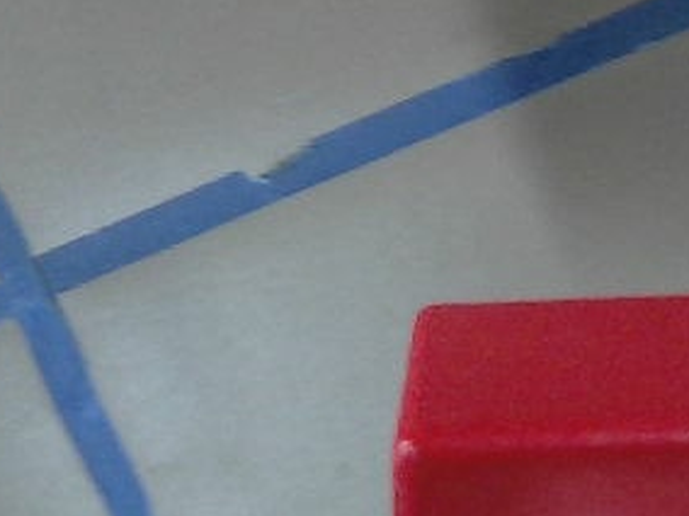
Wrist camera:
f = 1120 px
What distance separates the spot at [653, 430] from the camera? A rough figure will do. 12 centimetres.
the depth at the spot at [117, 417]? A rough figure will do. 29 centimetres.
Give me the range from the camera to the spot at [311, 156]. A rough figure will do. 27 centimetres.
So how far is the spot at [248, 328] from the spot at [311, 156]? A rough figure will do. 5 centimetres.
